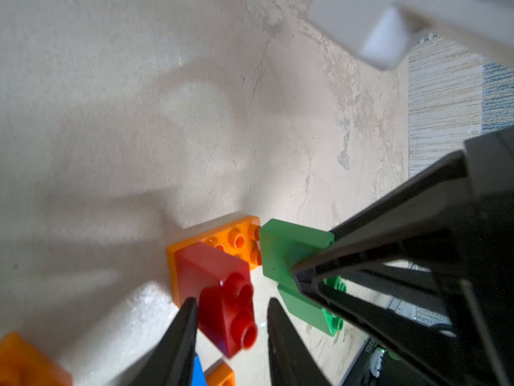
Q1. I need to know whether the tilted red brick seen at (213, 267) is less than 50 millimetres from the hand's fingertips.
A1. Yes

